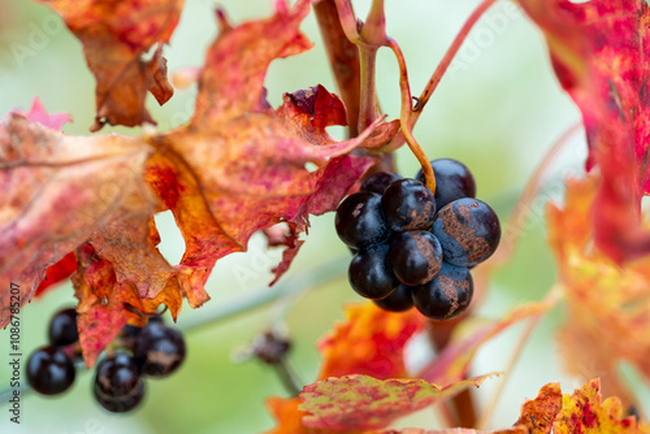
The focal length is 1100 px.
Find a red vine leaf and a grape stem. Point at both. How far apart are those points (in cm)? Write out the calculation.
Red vine leaf: at (473, 342), depth ≈ 26.4 cm
Grape stem: at (407, 116), depth ≈ 20.3 cm
Offset in the image plane ≈ 5.3 cm
Depth offset = 26.4 - 20.3 = 6.1 cm
Straight-line distance = √(offset in the image plane² + depth offset²) = √(5.3² + 6.1²) = 8.1 cm
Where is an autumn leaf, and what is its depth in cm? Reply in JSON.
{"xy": [368, 342], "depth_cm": 27.7}
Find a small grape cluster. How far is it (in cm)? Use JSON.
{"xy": [417, 239], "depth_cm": 20.3}
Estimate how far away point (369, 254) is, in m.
0.21
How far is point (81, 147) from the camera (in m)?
0.19
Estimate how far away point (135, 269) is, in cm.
20.2
